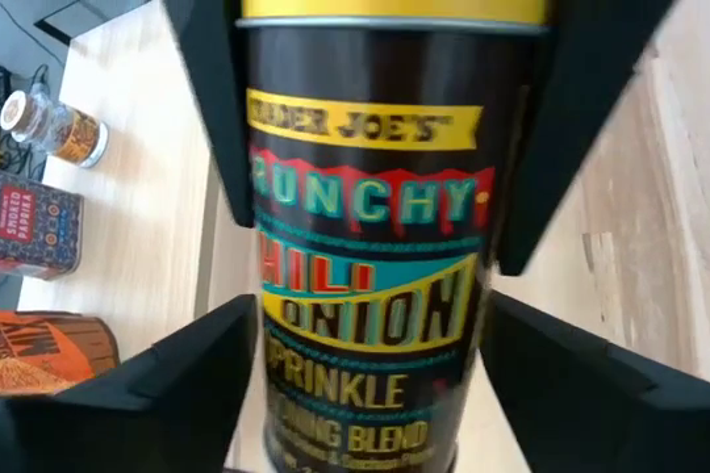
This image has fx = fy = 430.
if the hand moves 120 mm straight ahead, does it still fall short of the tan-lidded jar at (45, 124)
yes
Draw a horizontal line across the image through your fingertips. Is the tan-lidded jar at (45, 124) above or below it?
above
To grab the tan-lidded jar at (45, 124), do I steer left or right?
left
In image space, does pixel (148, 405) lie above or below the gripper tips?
below
